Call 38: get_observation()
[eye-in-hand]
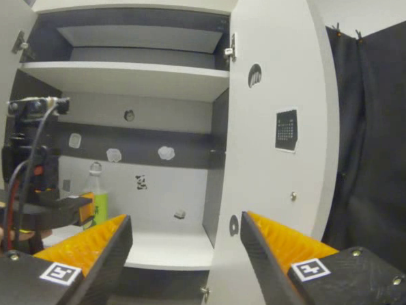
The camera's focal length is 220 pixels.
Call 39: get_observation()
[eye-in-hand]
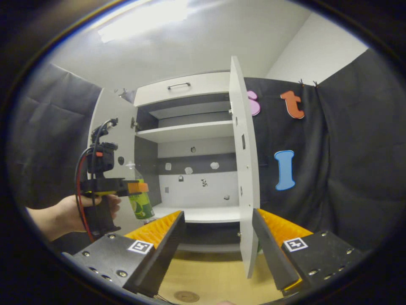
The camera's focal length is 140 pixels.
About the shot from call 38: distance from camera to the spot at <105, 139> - 63 cm
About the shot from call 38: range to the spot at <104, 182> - 64 cm
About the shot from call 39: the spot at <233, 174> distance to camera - 79 cm
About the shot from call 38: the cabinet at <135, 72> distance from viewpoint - 40 cm
